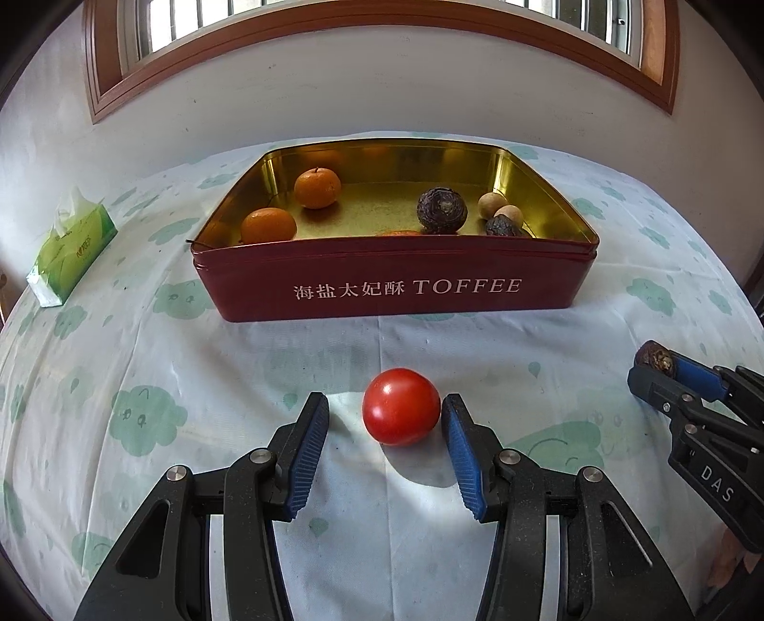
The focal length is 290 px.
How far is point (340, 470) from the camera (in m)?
0.109
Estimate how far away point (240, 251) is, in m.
0.125
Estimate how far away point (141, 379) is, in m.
0.132
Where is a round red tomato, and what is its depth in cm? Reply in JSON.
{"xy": [401, 401], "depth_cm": 10.4}
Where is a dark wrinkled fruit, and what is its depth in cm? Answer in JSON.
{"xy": [441, 210], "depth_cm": 19.9}
